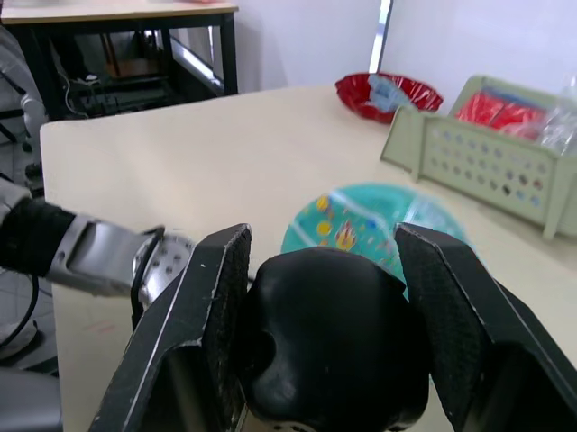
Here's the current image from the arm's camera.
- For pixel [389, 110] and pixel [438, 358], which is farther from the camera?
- Pixel [389, 110] is farther.
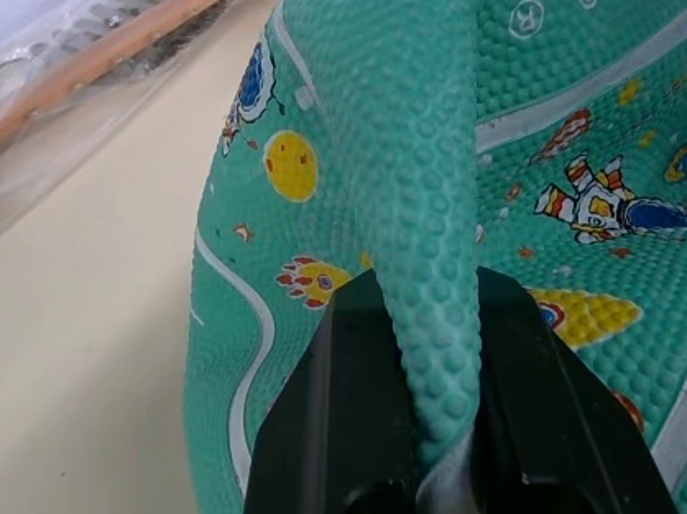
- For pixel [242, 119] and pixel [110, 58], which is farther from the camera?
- Pixel [110, 58] is farther.
